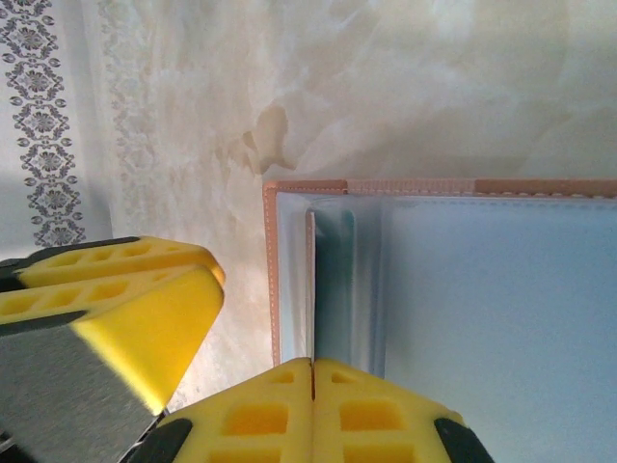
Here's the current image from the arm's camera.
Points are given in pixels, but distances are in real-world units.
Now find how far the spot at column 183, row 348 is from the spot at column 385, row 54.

roughly 10.0 cm

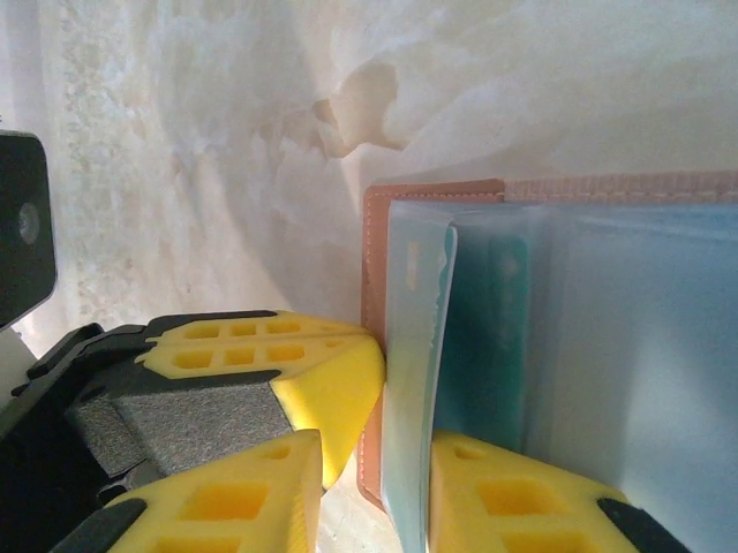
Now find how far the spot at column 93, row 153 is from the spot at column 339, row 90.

roughly 31.4 cm

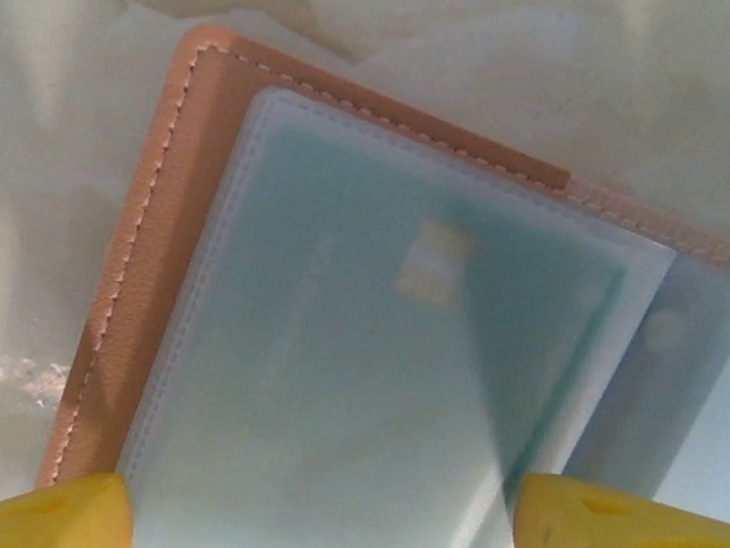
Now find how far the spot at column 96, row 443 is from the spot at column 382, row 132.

roughly 6.7 cm

